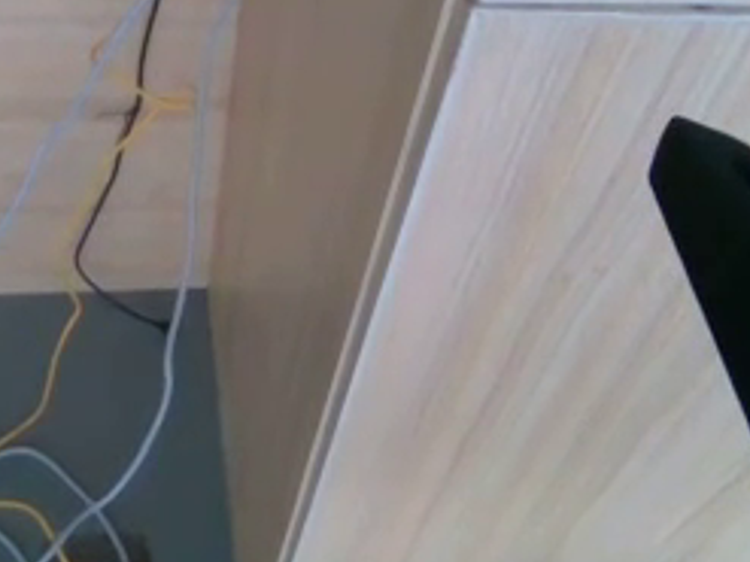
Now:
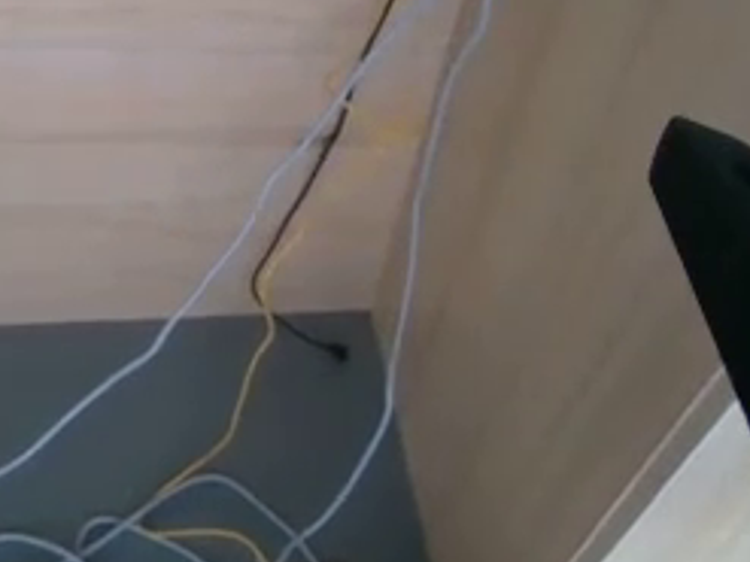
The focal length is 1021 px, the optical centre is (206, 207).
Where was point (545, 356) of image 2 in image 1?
[277, 328]
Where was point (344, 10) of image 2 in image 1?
out of view
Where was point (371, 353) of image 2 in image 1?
[201, 332]
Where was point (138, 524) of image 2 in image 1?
out of view
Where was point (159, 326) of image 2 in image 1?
out of view
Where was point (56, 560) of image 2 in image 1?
out of view
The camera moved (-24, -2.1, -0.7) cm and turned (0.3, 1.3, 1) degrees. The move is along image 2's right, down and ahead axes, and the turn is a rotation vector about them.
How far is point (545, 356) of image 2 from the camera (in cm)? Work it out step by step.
Match in image 1: (277, 328)
Lens distortion: small
Without the rotation = (277, 328) rotated by (-0.3, -1.3, -1) degrees = (256, 332)
Disparity in x = 256 - 545 = -289 px
Pixels from centre = 256 - 206 = 50 px
Depth = (focal length × move right - pixels from centre × move ahead) / disparity = (1021 × (-24) - 50 × (-0.7)) / (-289) = (-24504 - (-35)) / (-289) = -24469 / (-289) = 84.7 cm
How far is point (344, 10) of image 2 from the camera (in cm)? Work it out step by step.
Match in image 1: out of view, so can't triangulate
Depth by eye ≈ 99.1 cm
